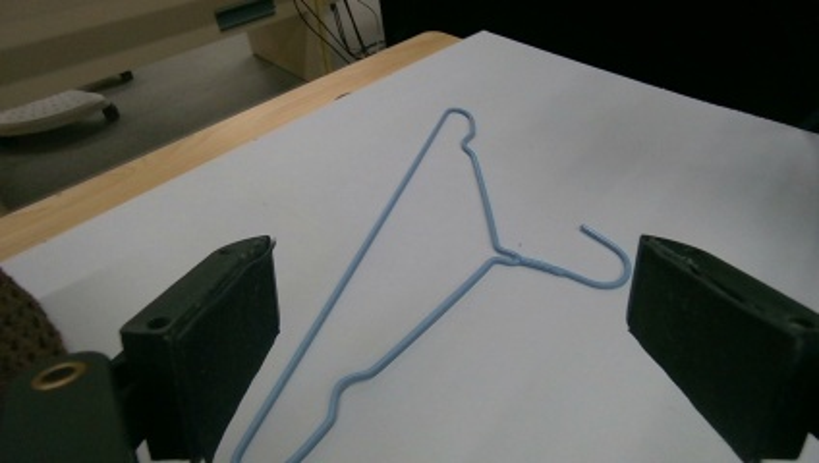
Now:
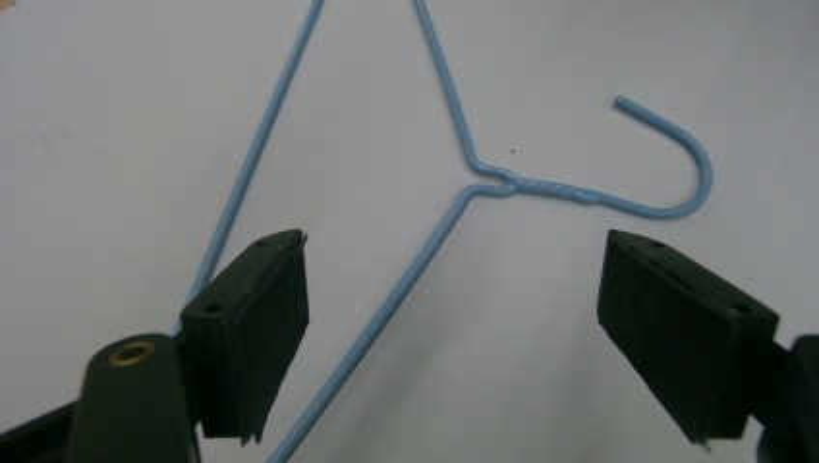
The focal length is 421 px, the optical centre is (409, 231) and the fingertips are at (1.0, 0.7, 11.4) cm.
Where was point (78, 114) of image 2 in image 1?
[284, 194]
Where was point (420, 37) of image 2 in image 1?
[474, 182]
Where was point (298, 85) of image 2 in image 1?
[405, 196]
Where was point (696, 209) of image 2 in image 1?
[622, 285]
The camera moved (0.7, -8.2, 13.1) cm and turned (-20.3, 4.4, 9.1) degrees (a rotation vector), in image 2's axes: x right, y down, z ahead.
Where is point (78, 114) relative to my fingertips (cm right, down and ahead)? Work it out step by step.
In image 1: (284, 194)
Lens distortion: small
Without the rotation = (284, 194) rotated by (20.3, -4.4, -9.1) degrees = (216, 56)
Shift in x = 216 - 78 = 138 px
Pixels from centre = 216 - 409 = -193 px
Depth = (focal length · move right - pixels from centre · move ahead) / shift = (421 · 0.7 - (-193) · 13.1) / 138 = (294.7 - (-2528.3)) / 138 = 2823 / 138 = 20.5 cm
Right of the camera ≈ -16.4 cm
Down from the camera ≈ -5.8 cm
Offset = (right, down, depth) - fingertips = (-16.4, -5.8, 20.5) - (1.0, 0.7, 11.4) = (-17.4, -6.5, 9.1) cm
Between the fingers? no
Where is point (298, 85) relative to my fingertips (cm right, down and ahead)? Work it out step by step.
In image 1: (405, 196)
Lens distortion: small
Without the rotation = (405, 196) rotated by (20.3, -4.4, -9.1) degrees = (351, 38)
Shift in x = 351 - 298 = 53 px
Pixels from centre = 351 - 409 = -58 px
Depth = (focal length · move right - pixels from centre · move ahead) / shift = (421 · 0.7 - (-58) · 13.1) / 53 = (294.7 - (-759.8)) / 53 = 1054.5 / 53 = 19.9 cm
Right of the camera = (x - centre x) · depth / focal length = (298 - 409) · 19.9 / 421 = -5.2 cm
Down from the camera = (y - centre y) · depth / focal length = (85 - 231) · 19.9 / 421 = -6.9 cm
Offset = (right, down, depth) - fingertips = (-5.2, -6.9, 19.9) - (1.0, 0.7, 11.4) = (-6.2, -7.6, 8.5) cm
Between the fingers? no
